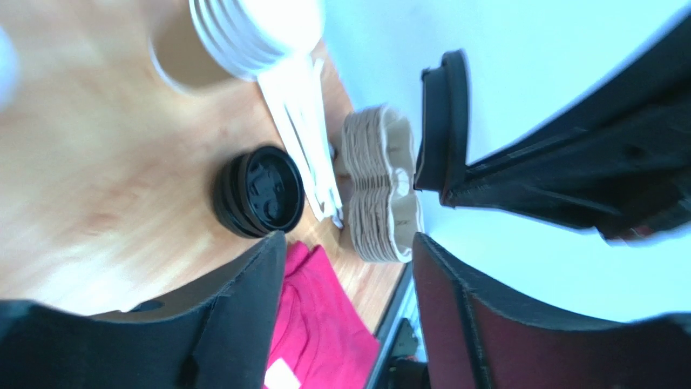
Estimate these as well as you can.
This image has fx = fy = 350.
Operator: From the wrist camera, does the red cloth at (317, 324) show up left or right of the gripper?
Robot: The answer is left.
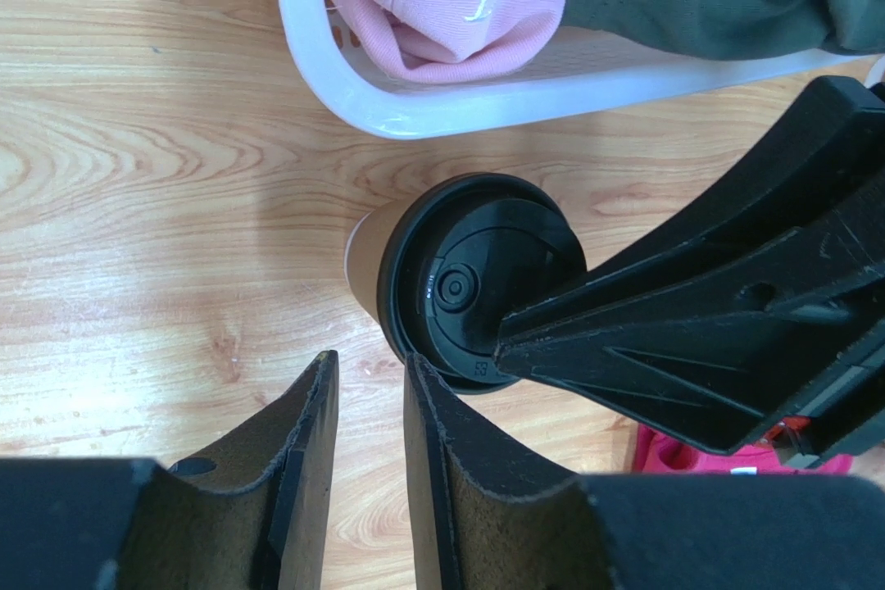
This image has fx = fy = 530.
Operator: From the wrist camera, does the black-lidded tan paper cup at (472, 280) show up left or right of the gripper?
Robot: The answer is right.
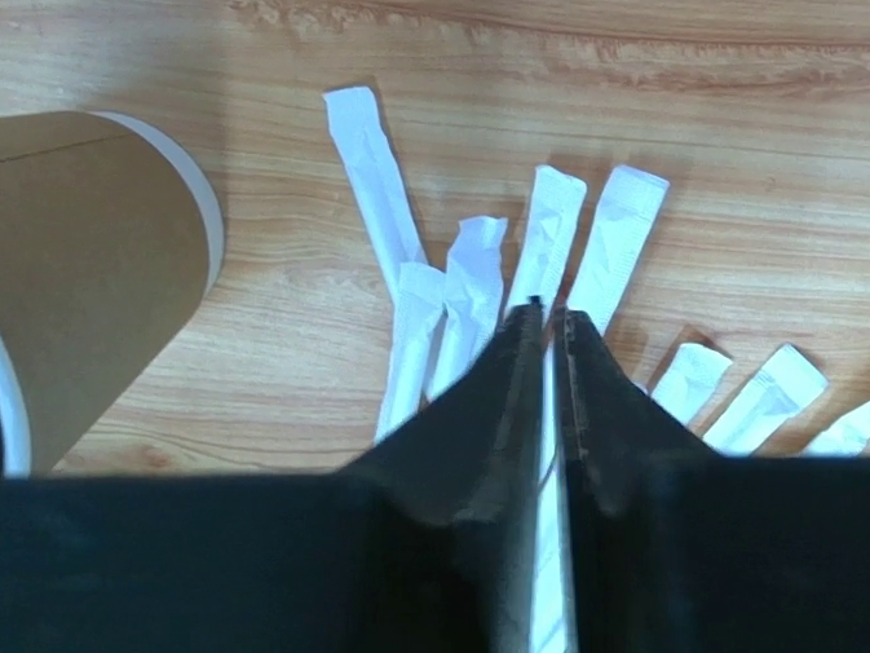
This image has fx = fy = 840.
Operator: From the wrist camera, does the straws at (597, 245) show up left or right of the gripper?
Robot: The answer is right.
